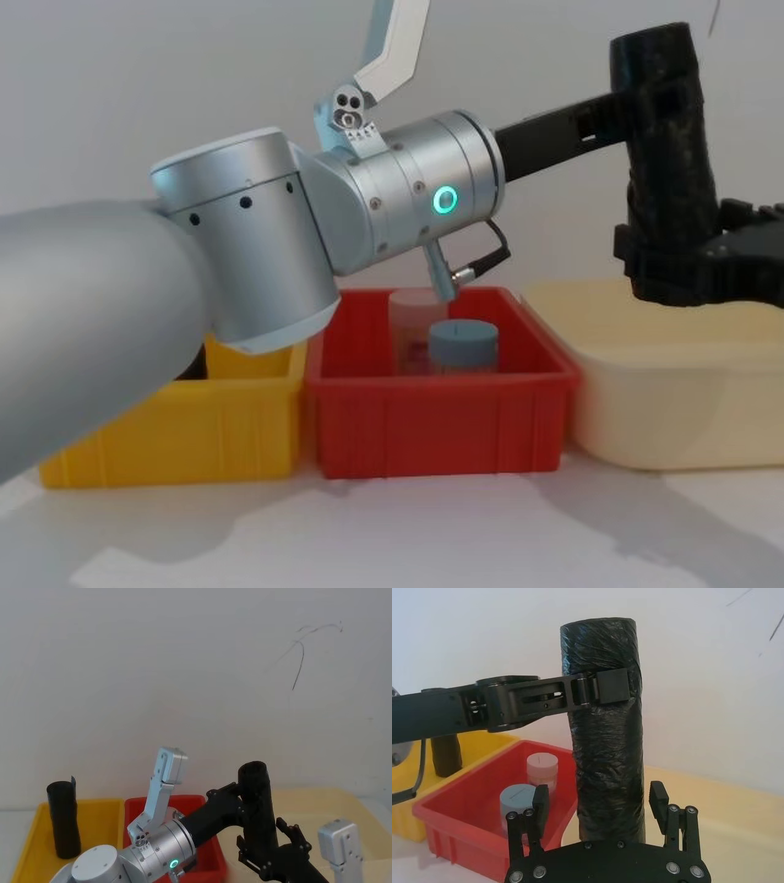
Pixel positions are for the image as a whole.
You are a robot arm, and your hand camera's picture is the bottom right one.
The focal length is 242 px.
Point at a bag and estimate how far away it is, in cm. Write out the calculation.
Pixel: (605, 748)
Edge pixels: (571, 735), (642, 728)
Span in the image = √((642 - 571)² + (735 - 728)²) = 71 px
Actual span ≈ 4.1 cm
Distance = focal length · actual span / span in the image = 242 · 4.1 / 71 = 14.0 cm
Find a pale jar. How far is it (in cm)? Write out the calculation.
Pixel: (542, 765)
Edge pixels: (527, 776), (557, 776)
Span in the image = 557 - 527 = 30 px
Actual span ≈ 4.5 cm
Distance = focal length · actual span / span in the image = 242 · 4.5 / 30 = 36.3 cm
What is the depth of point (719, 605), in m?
0.345
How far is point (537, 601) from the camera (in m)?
0.452
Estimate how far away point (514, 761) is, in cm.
44.2
